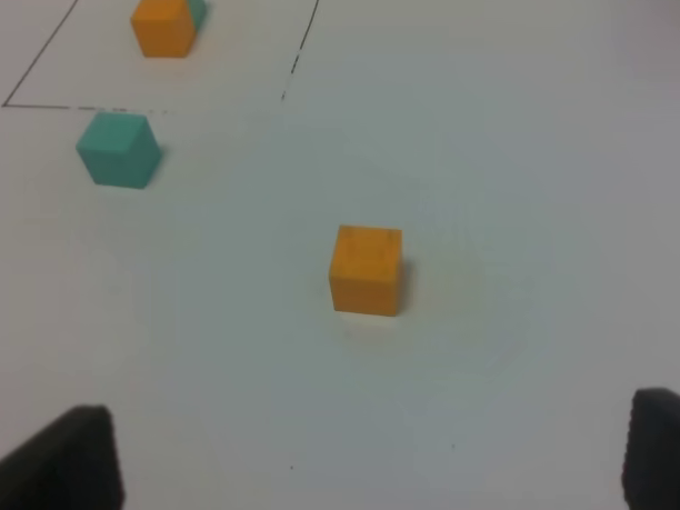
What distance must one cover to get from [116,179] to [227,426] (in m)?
0.22

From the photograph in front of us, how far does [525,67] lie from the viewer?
0.56 m

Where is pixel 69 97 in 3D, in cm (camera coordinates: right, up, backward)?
(-23.5, 13.7, -58.8)

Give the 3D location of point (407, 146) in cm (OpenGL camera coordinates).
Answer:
(5.1, 8.3, -51.2)

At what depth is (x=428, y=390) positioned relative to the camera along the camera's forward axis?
37.8cm

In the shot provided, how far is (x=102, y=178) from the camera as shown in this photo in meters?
0.50

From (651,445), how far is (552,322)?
11.88 inches

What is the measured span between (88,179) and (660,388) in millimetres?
417

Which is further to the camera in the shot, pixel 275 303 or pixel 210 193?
pixel 210 193

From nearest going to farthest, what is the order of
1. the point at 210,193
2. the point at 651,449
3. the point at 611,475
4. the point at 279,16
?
1. the point at 651,449
2. the point at 611,475
3. the point at 210,193
4. the point at 279,16

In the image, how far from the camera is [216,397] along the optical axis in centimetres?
38.6

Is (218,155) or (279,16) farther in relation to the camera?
(279,16)

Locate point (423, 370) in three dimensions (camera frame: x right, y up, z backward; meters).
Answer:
(0.049, -0.067, -0.387)

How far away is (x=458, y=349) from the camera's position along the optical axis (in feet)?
1.29

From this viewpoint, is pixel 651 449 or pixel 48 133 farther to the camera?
pixel 48 133

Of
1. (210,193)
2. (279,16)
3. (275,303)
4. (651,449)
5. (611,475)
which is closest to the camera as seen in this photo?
(651,449)

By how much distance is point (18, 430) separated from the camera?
1.255 feet

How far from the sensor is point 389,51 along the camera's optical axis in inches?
23.32

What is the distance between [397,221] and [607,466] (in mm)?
202

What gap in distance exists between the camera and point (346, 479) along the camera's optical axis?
1.145 feet

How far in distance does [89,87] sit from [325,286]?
0.31 meters

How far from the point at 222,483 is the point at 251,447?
0.02 meters

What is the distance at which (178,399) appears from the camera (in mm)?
387
